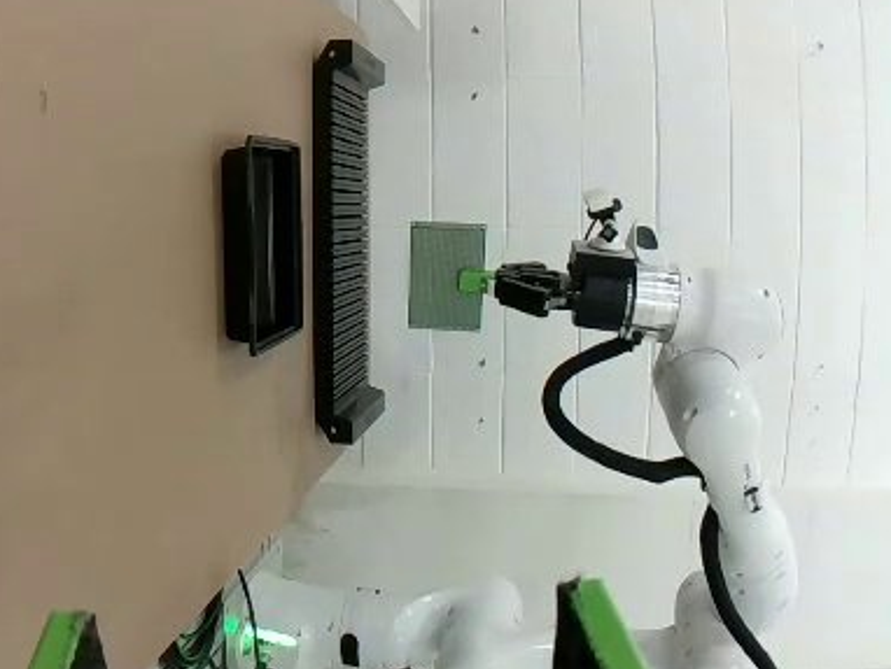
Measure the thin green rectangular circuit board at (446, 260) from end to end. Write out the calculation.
True size ≈ 11.5 cm
Endpoints: (444, 328), (448, 221)
Size in pixels = sqrt((448 - 444)^2 + (328 - 221)^2) = 107 px
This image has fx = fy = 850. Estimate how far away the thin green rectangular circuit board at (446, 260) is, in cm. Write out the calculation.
Distance = focal length * true size / size in pixels = 850 * 11.5 / 107 = 91.4 cm
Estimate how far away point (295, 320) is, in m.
0.83
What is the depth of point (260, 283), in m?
0.79
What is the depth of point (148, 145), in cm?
57.2
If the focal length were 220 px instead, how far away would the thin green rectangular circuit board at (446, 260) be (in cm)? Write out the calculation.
Distance = focal length * true size / size in pixels = 220 * 11.5 / 107 = 23.6 cm
